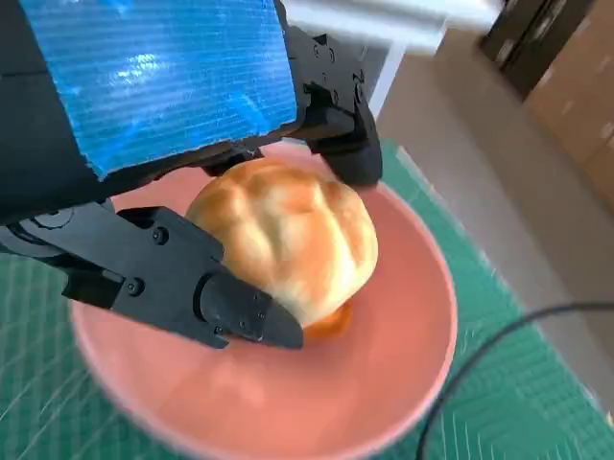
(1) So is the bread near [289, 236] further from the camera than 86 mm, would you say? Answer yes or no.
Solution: yes
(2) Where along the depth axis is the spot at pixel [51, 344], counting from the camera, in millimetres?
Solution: ~229 mm
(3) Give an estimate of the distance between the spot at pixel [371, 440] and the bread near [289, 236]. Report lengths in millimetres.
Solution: ~97 mm
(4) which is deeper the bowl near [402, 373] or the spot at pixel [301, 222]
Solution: the bowl near [402, 373]
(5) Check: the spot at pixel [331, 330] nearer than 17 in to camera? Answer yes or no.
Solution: yes
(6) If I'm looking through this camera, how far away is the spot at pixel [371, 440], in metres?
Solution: ~0.158 m
